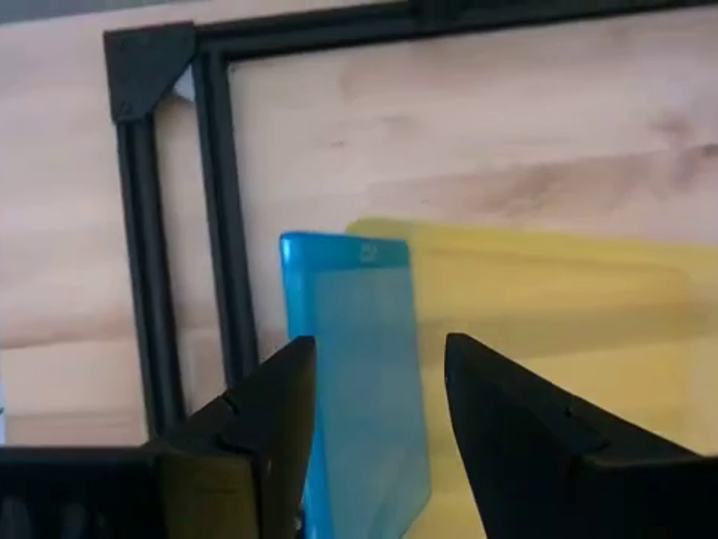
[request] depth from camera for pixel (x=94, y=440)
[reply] 32.6 cm.
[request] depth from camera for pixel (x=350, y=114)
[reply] 33.5 cm.
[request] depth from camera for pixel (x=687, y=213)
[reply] 34.1 cm.
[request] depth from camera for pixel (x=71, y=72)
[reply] 33.0 cm.
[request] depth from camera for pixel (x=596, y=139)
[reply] 34.0 cm.
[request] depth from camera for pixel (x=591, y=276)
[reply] 33.8 cm.
